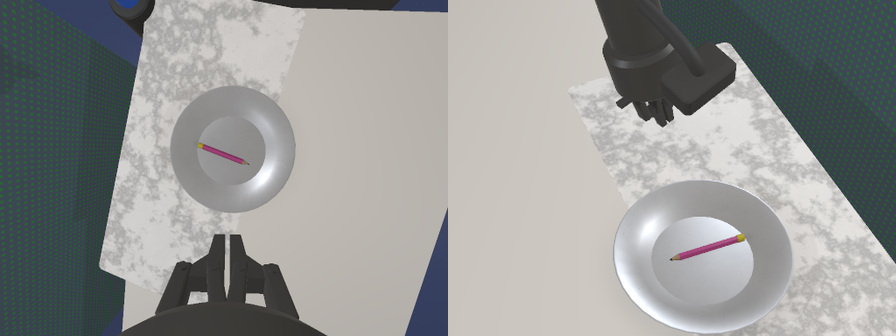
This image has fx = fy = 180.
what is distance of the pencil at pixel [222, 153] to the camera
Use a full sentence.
The image puts the pencil at pixel [222, 153] at a depth of 36.1 cm.
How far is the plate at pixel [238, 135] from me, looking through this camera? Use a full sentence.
From where the picture was taken, the plate at pixel [238, 135] is about 36.1 cm away.
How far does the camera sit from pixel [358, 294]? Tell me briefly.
Looking through the camera, pixel [358, 294] is about 36.1 cm away.
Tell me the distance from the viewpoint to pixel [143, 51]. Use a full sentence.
Seen from the camera, pixel [143, 51] lies at a depth of 37.8 cm.
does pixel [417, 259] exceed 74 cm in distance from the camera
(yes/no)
no
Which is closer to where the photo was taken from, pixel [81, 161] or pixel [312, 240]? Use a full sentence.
The nearer to the camera, of pixel [81, 161] and pixel [312, 240], is pixel [312, 240].
